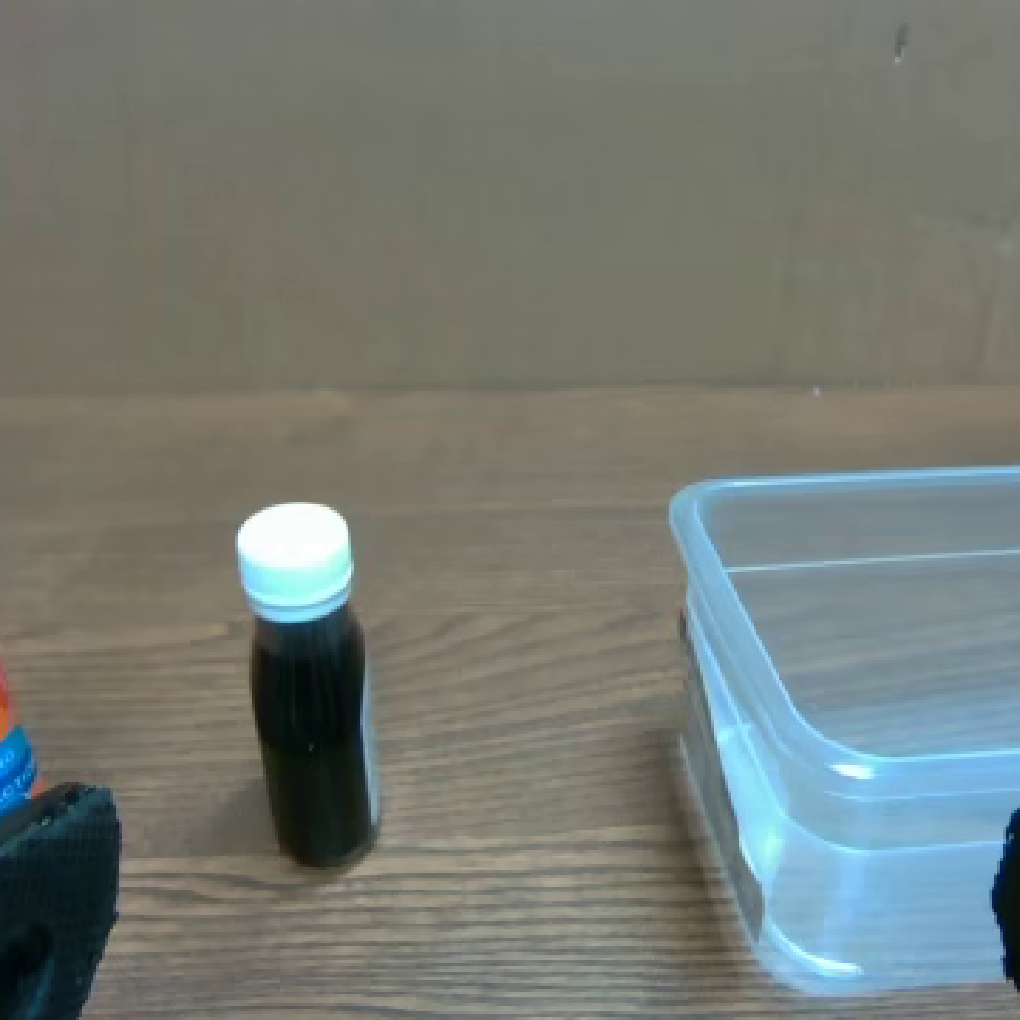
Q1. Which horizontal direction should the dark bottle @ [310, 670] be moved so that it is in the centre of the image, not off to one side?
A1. right

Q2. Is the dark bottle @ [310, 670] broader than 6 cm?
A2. nope

